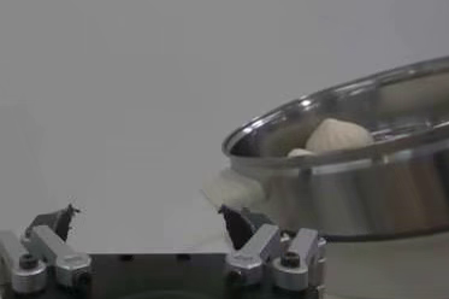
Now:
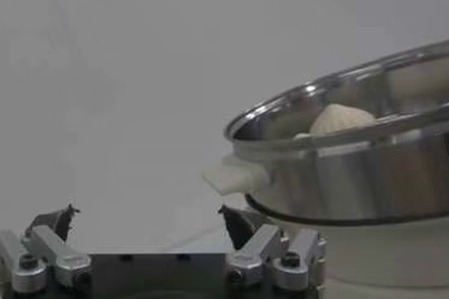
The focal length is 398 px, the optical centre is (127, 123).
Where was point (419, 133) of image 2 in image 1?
[410, 153]
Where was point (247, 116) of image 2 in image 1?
[244, 130]
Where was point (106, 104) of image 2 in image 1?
[107, 114]
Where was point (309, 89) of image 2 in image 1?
[305, 104]
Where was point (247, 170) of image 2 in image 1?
[243, 185]
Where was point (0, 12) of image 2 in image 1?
[3, 24]
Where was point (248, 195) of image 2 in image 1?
[245, 209]
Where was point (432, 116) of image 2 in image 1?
[423, 137]
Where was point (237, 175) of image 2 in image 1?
[233, 190]
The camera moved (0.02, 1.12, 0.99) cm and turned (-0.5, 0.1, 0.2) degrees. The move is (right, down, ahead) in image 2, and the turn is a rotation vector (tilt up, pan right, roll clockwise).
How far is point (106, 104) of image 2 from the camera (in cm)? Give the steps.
Match in image 1: (107, 114)
Lens distortion: small
Corrected for the turn = (107, 114) rotated by (0.5, -0.1, -0.2) degrees = (106, 111)
Parallax in y = 111 − 104 = 7 px, too small to triangulate
Estimated depth ≈ 64.4 cm
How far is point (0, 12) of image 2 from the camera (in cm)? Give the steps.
Match in image 1: (3, 24)
Lens distortion: small
Corrected for the turn = (3, 24) rotated by (0.5, -0.1, -0.2) degrees = (2, 21)
Parallax in y = 21 − 12 = 9 px, too small to triangulate
Estimated depth ≈ 60.5 cm
